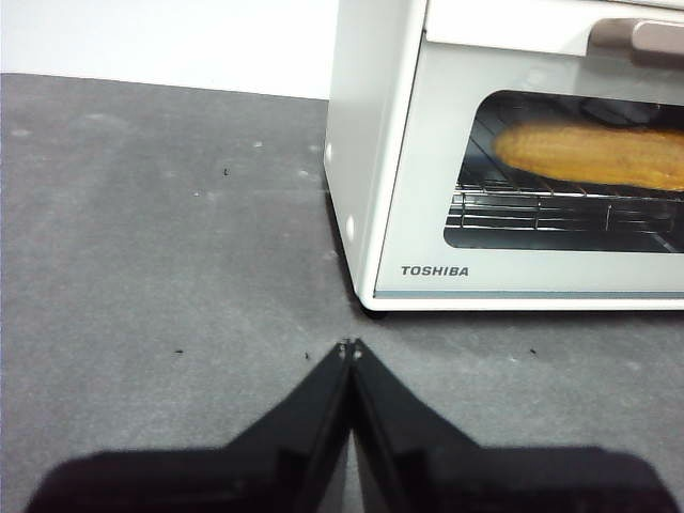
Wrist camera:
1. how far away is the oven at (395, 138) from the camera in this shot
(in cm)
roughly 22.8 centimetres
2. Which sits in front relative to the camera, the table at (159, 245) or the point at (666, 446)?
the point at (666, 446)
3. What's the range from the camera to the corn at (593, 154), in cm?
roughly 25.4 centimetres
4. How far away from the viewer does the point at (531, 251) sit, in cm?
roughly 28.2 centimetres
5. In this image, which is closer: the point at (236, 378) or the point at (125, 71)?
the point at (236, 378)
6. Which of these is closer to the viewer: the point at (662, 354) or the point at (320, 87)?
the point at (662, 354)
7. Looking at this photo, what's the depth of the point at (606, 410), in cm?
roughly 27.6 centimetres
